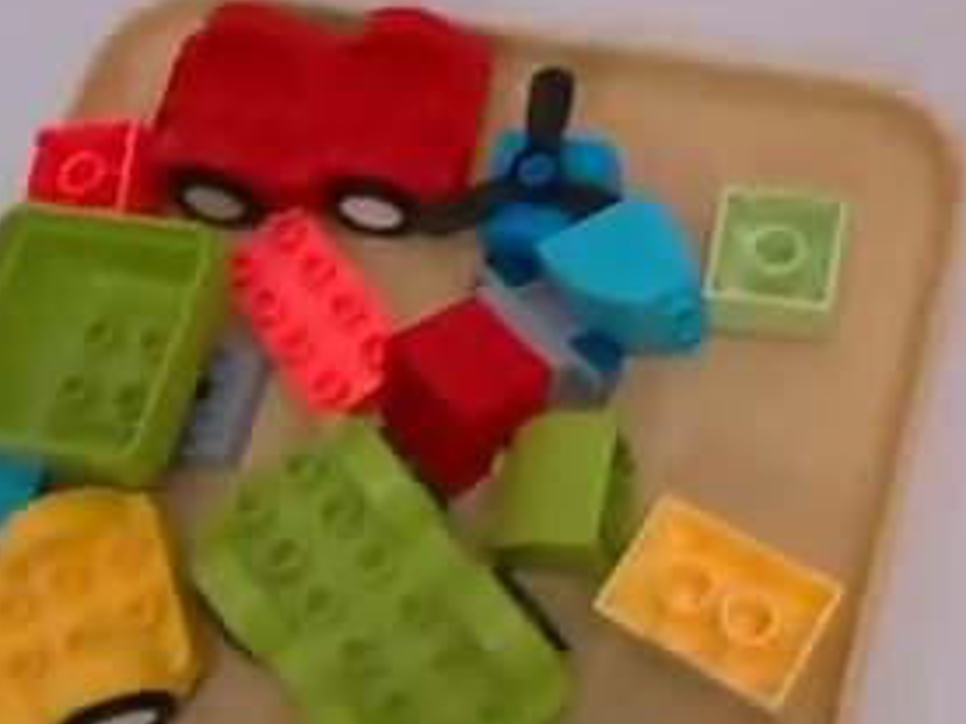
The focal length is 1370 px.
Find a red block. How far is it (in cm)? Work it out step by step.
Pixel: (467, 379)
Opposite edges: (395, 335), (508, 440)
Size in pixels = √((508 − 395)² + (440 − 335)²) = 154 px
Real size ≈ 3.9 cm
Distance = focal length × real size ÷ size in pixels = 1370 × 3.9 ÷ 154 = 34.7 cm
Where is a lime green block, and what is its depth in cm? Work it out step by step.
Pixel: (778, 239)
Opposite edges: (766, 335), (782, 189)
Size in pixels = √((782 − 766)² + (335 − 189)²) = 147 px
Real size ≈ 3.8 cm
Distance = focal length × real size ÷ size in pixels = 1370 × 3.8 ÷ 147 = 35.4 cm
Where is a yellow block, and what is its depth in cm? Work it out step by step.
Pixel: (694, 589)
Opposite edges: (632, 549), (811, 652)
Size in pixels = √((811 − 632)² + (652 − 549)²) = 207 px
Real size ≈ 4.7 cm
Distance = focal length × real size ÷ size in pixels = 1370 × 4.7 ÷ 207 = 31.1 cm
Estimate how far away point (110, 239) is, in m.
0.35
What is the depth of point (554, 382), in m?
0.35
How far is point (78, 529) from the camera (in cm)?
34.2
